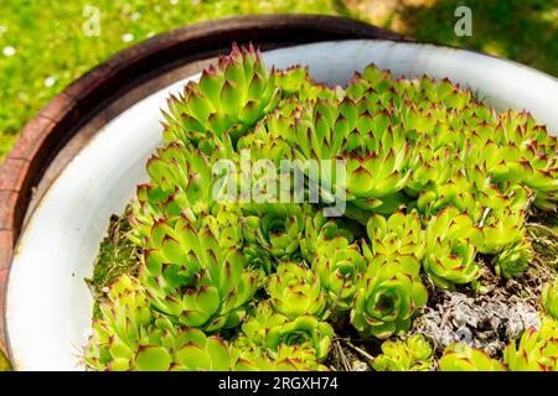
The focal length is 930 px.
<question>So how far away from us is the succulent offset located at x=404, y=355 in this picture? Reply in plain English.</question>
<answer>Roughly 22 inches from the viewpoint.</answer>
